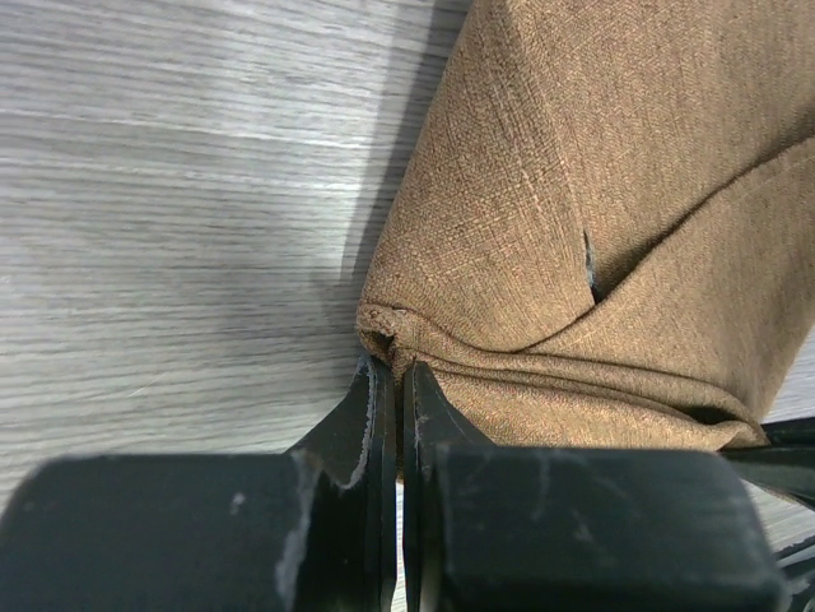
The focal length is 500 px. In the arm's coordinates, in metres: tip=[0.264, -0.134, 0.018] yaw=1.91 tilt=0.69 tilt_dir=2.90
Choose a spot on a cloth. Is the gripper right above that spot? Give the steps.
Cloth: pixel (592, 262)
Spot straight below the gripper: (388, 361)
Error right in the picture ≈ 0.075 m
Error up in the picture ≈ 0.026 m
Picture right, in the arm's axes = (cos(yaw), sin(yaw)) = (cos(1.91), sin(1.91)) = (-0.333, 0.943)
Picture up, in the arm's axes = (-sin(yaw), cos(yaw)) = (-0.943, -0.333)
Move = error right × picture right + error up × picture up = 0.075 × (-0.333, 0.943) + 0.026 × (-0.943, -0.333) = (-0.049, 0.062) m
New position = tip + move = (0.264, -0.134) + (-0.049, 0.062) = (0.215, -0.072) m
Length of the move = √((-0.049)² + 0.062²) = 0.079 m
Lined up (within 0.02 m)? 0.079 ≥ 0.02, so no
